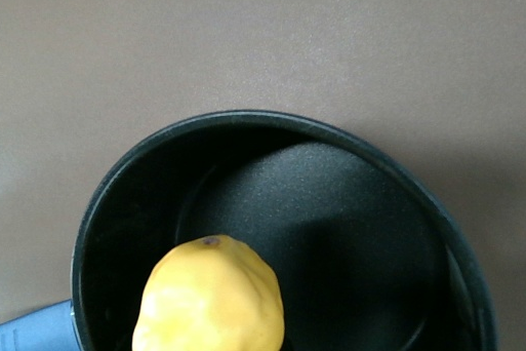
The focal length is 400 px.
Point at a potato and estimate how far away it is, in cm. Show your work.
Location: (207, 349)
Opposite edges: (132, 345), (281, 345)
Size in pixels = 281 - 132 = 149 px
Actual size ≈ 4.8 cm
Distance from the camera = focal length · actual size / size in pixels = 400 · 4.8 / 149 = 12.9 cm
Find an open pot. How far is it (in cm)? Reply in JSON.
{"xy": [315, 261], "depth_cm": 21.0}
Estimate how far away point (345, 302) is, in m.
0.208
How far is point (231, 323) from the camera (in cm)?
12.2
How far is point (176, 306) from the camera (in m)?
0.124
